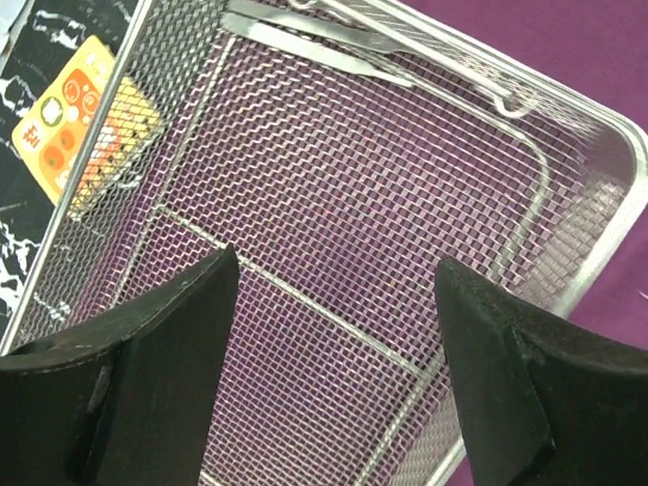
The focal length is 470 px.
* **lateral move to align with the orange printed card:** Left: 8 inches
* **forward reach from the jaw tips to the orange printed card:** 6 inches
